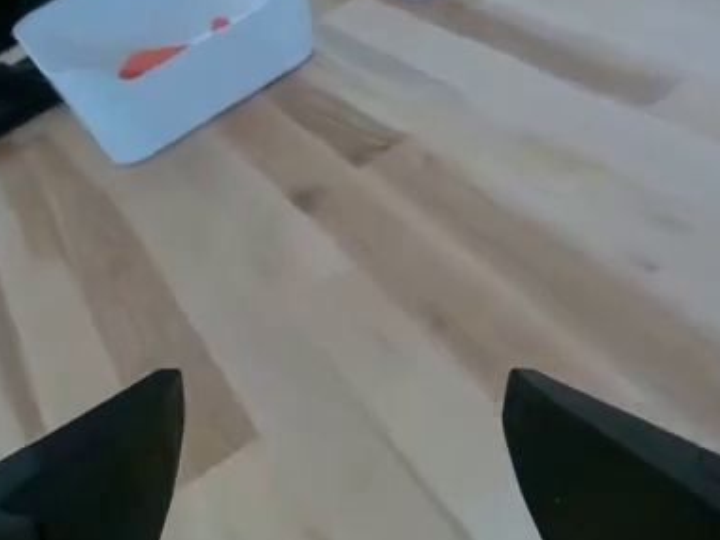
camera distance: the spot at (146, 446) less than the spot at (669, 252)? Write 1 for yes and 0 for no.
1
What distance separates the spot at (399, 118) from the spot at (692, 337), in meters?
That's roughly 0.214 m.
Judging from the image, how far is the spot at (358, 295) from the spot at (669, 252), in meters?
Around 0.142 m, point to point.
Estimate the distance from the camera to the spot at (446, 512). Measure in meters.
It's about 0.233 m away.
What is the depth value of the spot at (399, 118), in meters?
0.398 m, roughly.
